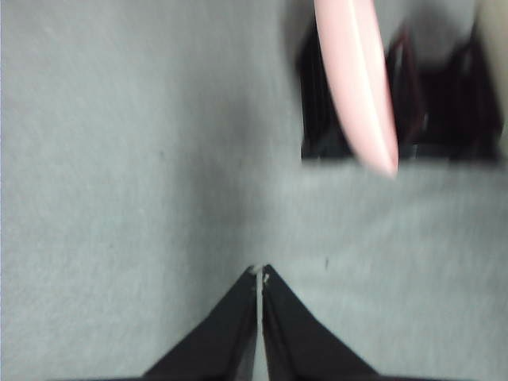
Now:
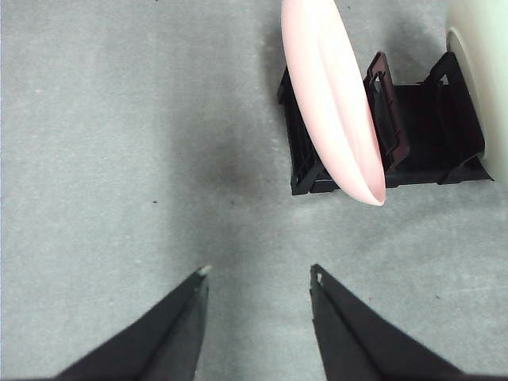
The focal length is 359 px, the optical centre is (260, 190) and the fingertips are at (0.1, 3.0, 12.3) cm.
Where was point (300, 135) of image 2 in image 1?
[316, 99]
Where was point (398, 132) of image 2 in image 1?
[416, 103]
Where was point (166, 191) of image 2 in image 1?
[173, 144]
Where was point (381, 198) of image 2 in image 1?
[395, 165]
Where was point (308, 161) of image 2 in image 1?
[323, 125]
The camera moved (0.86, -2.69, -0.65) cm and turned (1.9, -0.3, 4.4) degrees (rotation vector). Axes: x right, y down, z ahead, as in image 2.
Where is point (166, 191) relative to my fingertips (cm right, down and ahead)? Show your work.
Same point in image 1: (173, 144)
Lens distortion: small
Corrected for the turn = (173, 144) rotated by (-1.9, 0.3, -4.4) degrees = (172, 163)
Parallax in y = 163 - 191 = -28 px
Pixels from centre = 163 - 190 = -27 px
Depth = (focal length * move down - pixels from centre * move ahead) / parallax = (359 * (-2.69) - (-27) * (-0.65)) / (-28) = (-965.71 - 17.55) / (-28) = -983.26 / (-28) = 35.1 cm
Right of the camera = (x - centre x) * depth / focal length = (166 - 260) * 35.1 / 359 = -9.2 cm
Down from the camera = (y - centre y) * depth / focal length = (191 - 190) * 35.1 / 359 = 0.1 cm
Offset = (right, down, depth) - fingertips = (-9.2, 0.1, 35.1) - (0.1, 3.0, 12.3) = (-9.3, -2.9, 22.8) cm
If I closed now, would that point be between the fingertips? no
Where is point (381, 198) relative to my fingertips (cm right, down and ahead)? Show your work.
Same point in image 1: (395, 165)
Lens distortion: small
Corrected for the turn = (395, 165) rotated by (-1.9, 0.3, -4.4) degrees = (395, 167)
Parallax in y = 167 - 198 = -31 px
Pixels from centre = 167 - 190 = -23 px
Depth = (focal length * move down - pixels from centre * move ahead) / parallax = (359 * (-2.69) - (-23) * (-0.65)) / (-31) = (-965.71 - 14.95) / (-31) = -980.66 / (-31) = 31.6 cm
Right of the camera = (x - centre x) * depth / focal length = (381 - 260) * 31.6 / 359 = 10.7 cm
Down from the camera = (y - centre y) * depth / focal length = (198 - 190) * 31.6 / 359 = 0.7 cm
Offset = (right, down, depth) - fingertips = (10.7, 0.7, 31.6) - (0.1, 3.0, 12.3) = (10.6, -2.3, 19.3) cm
If I closed now, would that point be between the fingertips? no
